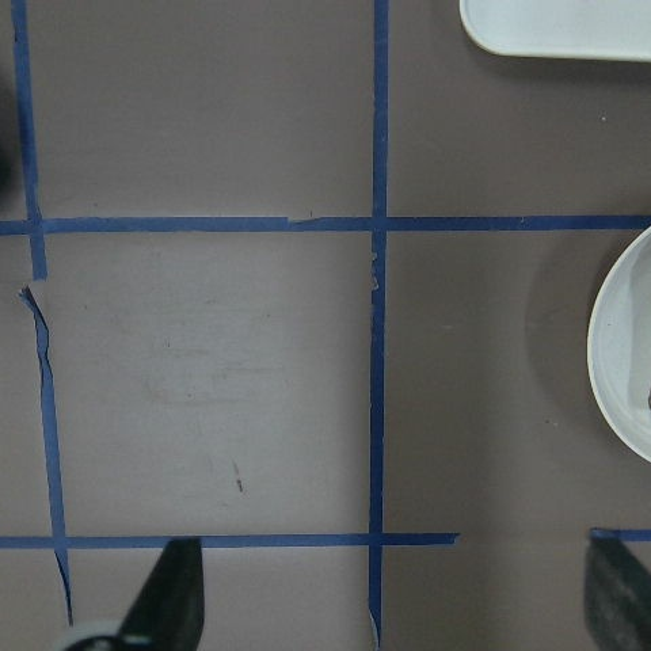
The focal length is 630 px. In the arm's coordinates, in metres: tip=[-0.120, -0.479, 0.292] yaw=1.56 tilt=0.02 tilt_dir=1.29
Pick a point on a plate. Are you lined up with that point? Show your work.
Plate: at (615, 353)
Spot straight below the gripper: (351, 357)
Offset right in the picture ≈ 0.190 m
Offset up in the picture ≈ 0.001 m
Picture right, in the arm's axes = (cos(yaw), sin(yaw)) = (cos(1.56), sin(1.56)) = (0.011, 1.000)
Picture up, in the arm's axes = (-sin(yaw), cos(yaw)) = (-1.000, 0.011)
Move = offset right × picture right + offset up × picture up = 0.190 × (0.011, 1.000) + 0.001 × (-1.000, 0.011) = (0.001, 0.190) m
New position = tip + move = (-0.120, -0.479) + (0.001, 0.190) = (-0.119, -0.289) m
Length of the move = √(0.001² + 0.190²) = 0.190 m
Lined up (within 0.02 m)? 0.190 ≥ 0.02, so no
